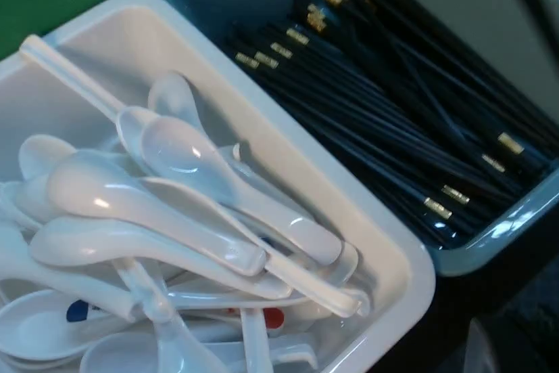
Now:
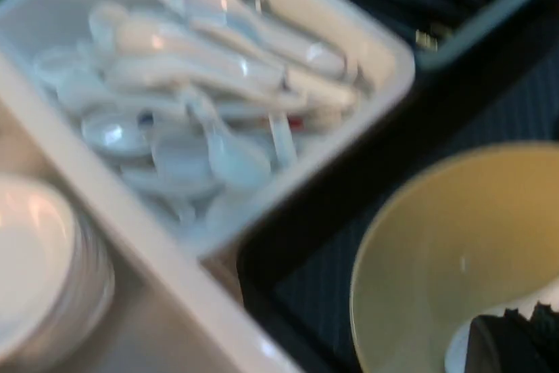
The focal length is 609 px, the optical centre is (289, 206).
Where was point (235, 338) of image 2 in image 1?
out of view
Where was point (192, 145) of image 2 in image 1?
[137, 348]
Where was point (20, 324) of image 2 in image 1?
out of view
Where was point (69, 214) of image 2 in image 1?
out of view
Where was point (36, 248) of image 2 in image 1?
out of view
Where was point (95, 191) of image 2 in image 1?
out of view
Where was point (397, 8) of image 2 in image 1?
[403, 159]
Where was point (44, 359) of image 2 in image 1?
out of view
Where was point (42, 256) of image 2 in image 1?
out of view
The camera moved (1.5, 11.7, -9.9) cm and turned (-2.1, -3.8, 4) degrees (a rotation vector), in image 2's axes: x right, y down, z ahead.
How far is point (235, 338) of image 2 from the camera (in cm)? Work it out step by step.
In image 1: out of view, so can't triangulate
Estimated depth ~ 28.8 cm
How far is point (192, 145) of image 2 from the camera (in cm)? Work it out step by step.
In image 1: (137, 348)
Lens distortion: small
Without the rotation = (137, 348) rotated by (2.1, 3.8, -4) degrees = (189, 332)
Shift in y = 332 - 145 = 187 px
Pixels from centre = 332 - 206 = 126 px
Depth = (focal length * move down - pixels from centre * move ahead) / shift = (609 * 11.7 - 126 * (-9.9)) / 187 = (7125.3 - (-1247.4)) / 187 = 8372.7 / 187 = 44.8 cm
